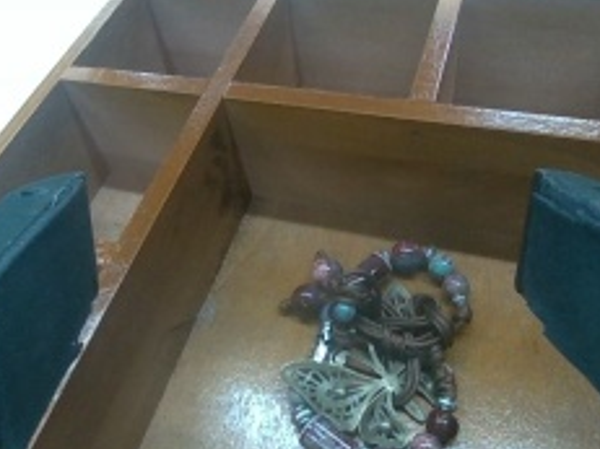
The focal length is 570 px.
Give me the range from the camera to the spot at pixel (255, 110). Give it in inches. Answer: about 7 in
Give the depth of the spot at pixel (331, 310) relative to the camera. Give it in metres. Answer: about 0.17 m
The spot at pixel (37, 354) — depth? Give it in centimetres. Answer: about 8 cm
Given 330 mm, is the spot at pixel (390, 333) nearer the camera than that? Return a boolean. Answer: true
